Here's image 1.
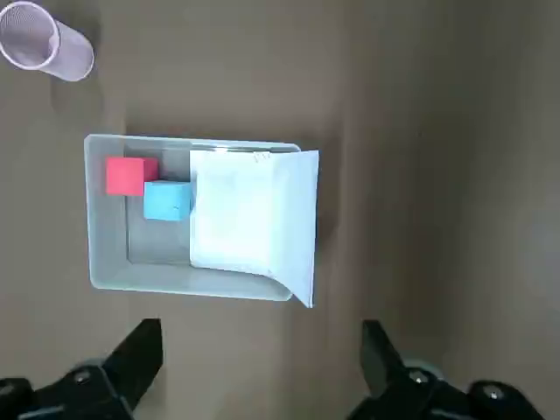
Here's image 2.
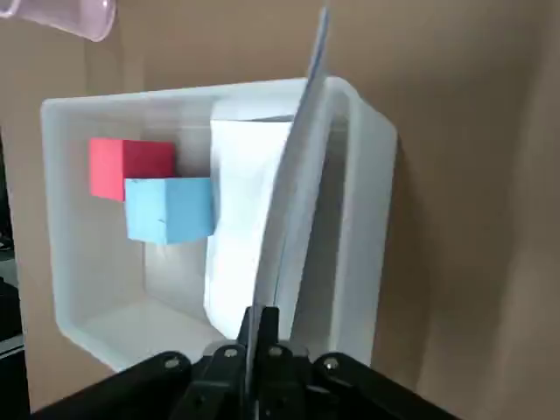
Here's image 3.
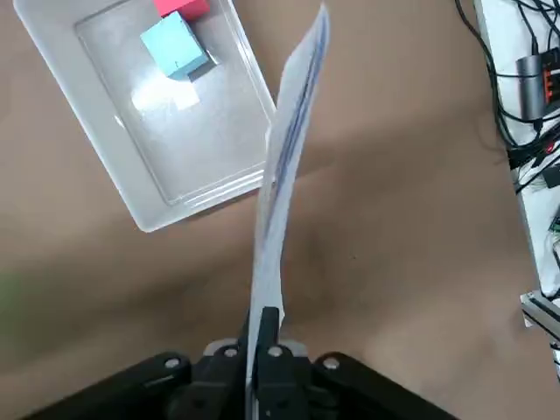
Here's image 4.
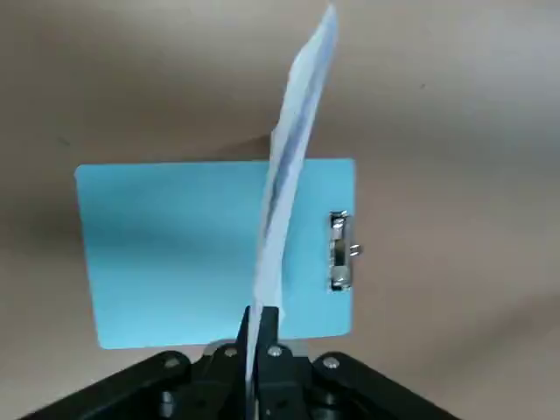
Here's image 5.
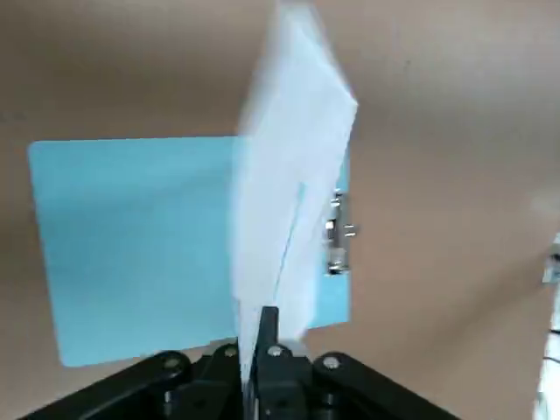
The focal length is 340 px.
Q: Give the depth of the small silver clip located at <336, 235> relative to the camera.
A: 38.6 cm
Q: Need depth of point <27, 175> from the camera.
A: 30.0 cm
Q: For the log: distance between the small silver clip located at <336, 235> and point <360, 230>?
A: 3.1 cm
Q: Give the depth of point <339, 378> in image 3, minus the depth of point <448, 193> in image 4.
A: -31.3 cm
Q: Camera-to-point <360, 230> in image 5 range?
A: 39.5 cm
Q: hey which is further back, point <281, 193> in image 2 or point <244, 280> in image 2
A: point <244, 280> in image 2
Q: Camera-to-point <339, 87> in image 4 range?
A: 37.2 cm
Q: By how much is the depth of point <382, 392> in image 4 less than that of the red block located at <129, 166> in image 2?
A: 24.2 cm
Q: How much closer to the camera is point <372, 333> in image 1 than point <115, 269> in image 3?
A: 47.3 cm
